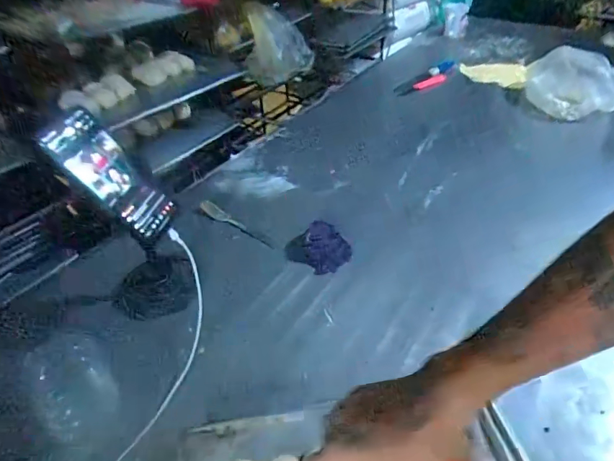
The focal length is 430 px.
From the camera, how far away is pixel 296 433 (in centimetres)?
46.1

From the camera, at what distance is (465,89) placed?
115.8 centimetres

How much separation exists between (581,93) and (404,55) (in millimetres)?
531

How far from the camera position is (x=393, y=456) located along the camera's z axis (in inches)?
12.28

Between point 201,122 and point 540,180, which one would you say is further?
point 540,180

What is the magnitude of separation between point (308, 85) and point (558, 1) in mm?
1555

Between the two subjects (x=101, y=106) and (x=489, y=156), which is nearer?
(x=101, y=106)

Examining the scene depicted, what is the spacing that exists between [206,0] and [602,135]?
906mm

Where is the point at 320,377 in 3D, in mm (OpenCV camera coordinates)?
(18, 193, 568)

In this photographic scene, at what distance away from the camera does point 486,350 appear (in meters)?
0.326

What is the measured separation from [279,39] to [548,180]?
0.650 metres

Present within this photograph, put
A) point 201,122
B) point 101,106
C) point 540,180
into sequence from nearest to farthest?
1. point 101,106
2. point 201,122
3. point 540,180

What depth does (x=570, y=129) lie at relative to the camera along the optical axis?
0.999 meters

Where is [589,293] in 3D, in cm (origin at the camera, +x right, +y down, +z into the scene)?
(21.9, 4.9, 33.2)

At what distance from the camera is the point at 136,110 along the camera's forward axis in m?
0.711

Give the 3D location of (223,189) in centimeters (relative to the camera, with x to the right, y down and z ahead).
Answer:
(-16.7, -8.2, 87.0)

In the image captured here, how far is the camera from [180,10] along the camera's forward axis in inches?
26.80

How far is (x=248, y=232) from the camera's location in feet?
2.495

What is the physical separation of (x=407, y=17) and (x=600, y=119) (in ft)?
2.280

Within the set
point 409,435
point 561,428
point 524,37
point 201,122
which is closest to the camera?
point 409,435

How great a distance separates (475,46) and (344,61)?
513mm

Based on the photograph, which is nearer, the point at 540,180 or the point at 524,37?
the point at 540,180

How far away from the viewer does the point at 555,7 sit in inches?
85.15
